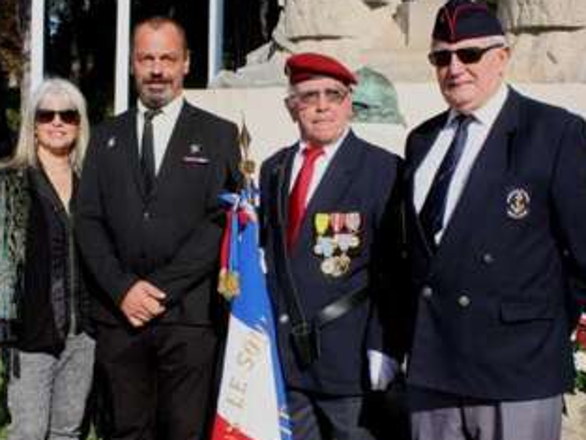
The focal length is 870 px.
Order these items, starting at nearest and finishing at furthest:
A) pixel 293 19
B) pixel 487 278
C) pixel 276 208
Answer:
pixel 487 278 → pixel 276 208 → pixel 293 19

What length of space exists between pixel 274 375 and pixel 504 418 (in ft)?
2.59

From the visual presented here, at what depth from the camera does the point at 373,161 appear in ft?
9.75

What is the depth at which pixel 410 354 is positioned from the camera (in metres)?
2.66

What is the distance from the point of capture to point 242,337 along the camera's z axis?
301 centimetres

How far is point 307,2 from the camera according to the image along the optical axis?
10.8m

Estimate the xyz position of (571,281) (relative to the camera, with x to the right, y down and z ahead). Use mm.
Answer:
(795, 179, 2540)

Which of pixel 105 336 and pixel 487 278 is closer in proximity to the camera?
pixel 487 278

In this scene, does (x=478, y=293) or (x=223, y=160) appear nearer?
(x=478, y=293)

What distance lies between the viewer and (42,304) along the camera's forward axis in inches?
131

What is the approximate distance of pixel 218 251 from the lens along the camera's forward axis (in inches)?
126

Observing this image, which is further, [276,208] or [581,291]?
[276,208]

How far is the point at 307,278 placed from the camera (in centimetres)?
295

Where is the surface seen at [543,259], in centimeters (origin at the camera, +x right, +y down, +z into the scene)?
(71, 11, 251)

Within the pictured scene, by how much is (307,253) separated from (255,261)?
19cm

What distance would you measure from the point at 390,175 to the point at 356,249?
0.91 feet

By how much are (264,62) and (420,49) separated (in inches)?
75.8

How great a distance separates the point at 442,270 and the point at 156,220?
1.14 meters

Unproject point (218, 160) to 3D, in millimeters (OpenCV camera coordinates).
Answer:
(-281, -223, 3272)

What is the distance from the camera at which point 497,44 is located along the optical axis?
2564 mm

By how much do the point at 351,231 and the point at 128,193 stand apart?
0.87 meters

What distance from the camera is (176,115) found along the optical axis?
10.9ft

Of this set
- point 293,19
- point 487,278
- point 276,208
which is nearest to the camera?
point 487,278
